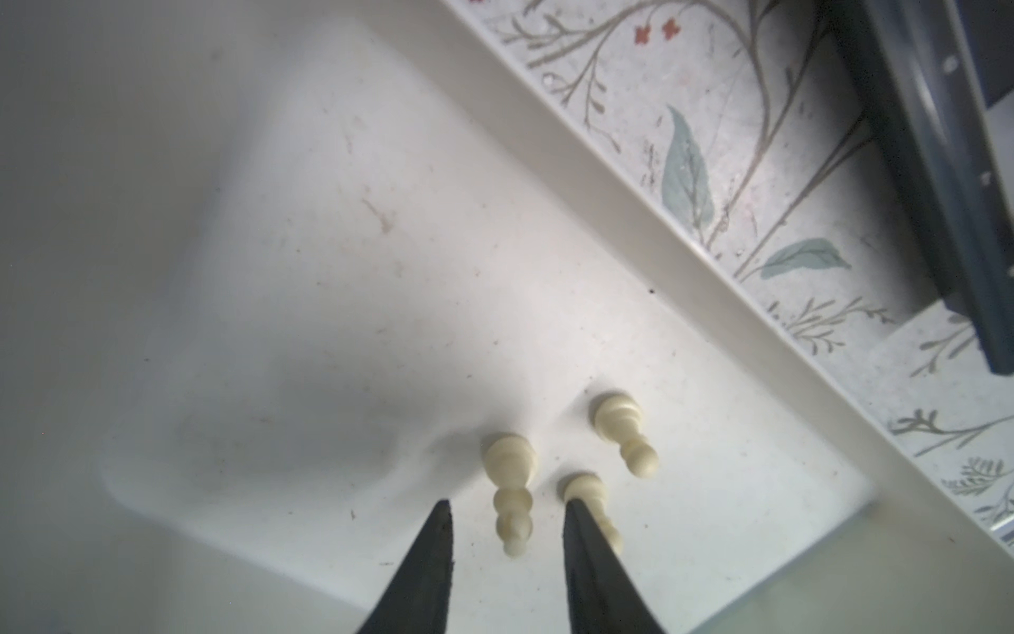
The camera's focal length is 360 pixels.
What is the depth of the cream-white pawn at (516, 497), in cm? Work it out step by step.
Real size ~ 3.2 cm
Edge pixels: (505, 436), (526, 545)
Size in the image = sqrt((526 - 505)**2 + (545 - 436)**2) = 111 px
Depth = focal length * real size / size in the image = 360 * 3.2 / 111 = 10.4 cm
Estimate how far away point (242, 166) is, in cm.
8.7
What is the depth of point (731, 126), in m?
0.09
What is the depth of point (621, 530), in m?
0.14
